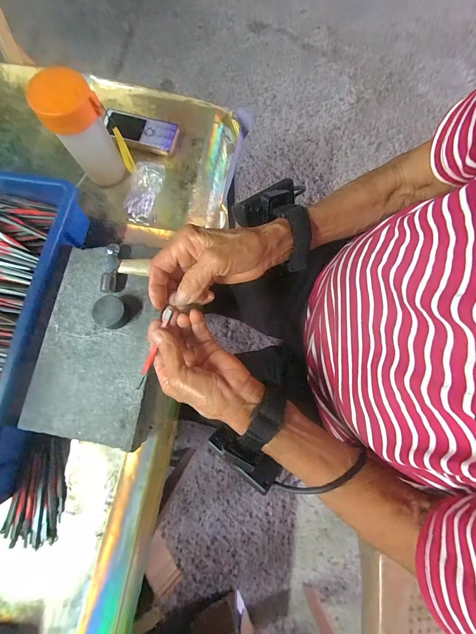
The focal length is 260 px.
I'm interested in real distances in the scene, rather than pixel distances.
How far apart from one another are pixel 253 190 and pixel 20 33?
1.024 meters

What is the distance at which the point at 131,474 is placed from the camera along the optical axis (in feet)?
1.123

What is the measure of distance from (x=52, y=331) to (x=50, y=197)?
20.0 centimetres

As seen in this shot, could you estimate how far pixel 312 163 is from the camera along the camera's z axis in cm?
108.6

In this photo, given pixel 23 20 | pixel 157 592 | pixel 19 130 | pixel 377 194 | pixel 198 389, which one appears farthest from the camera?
pixel 23 20

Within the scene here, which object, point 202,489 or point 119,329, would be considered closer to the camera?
point 119,329

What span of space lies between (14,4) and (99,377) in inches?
60.54

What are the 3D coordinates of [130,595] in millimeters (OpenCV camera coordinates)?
(-136, 352, 333)

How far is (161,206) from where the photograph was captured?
1.394 ft

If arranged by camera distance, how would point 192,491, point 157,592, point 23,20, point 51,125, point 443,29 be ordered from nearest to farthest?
point 51,125 < point 157,592 < point 192,491 < point 23,20 < point 443,29

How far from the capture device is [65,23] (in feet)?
3.542

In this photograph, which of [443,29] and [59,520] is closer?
[59,520]

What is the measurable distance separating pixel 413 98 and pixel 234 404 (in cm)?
158.9

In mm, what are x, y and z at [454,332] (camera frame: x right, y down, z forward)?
(143, 11, 175)

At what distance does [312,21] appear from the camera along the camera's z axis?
1.244m

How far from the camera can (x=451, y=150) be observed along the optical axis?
22.3 cm

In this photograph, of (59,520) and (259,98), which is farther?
(259,98)

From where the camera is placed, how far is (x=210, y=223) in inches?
17.71

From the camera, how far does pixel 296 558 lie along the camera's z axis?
77.4 centimetres

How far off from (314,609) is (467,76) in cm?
212.6

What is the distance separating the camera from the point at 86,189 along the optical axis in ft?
1.406

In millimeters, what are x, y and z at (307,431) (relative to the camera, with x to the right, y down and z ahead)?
(62, 103, 236)

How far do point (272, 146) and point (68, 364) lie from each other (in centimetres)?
115.2
